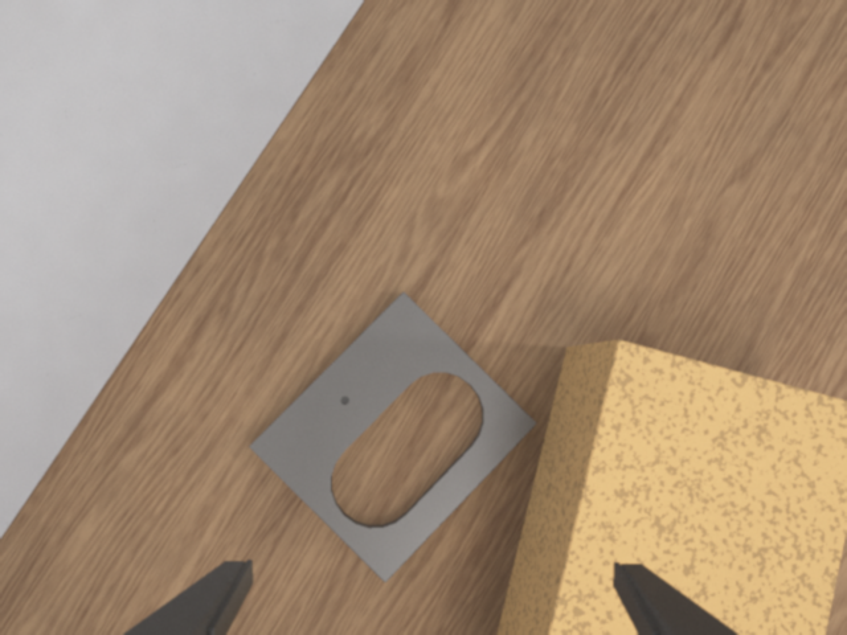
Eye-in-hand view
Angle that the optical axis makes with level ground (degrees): 84
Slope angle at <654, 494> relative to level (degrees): 0
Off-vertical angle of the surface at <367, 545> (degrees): 90
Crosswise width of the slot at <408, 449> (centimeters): 5.3
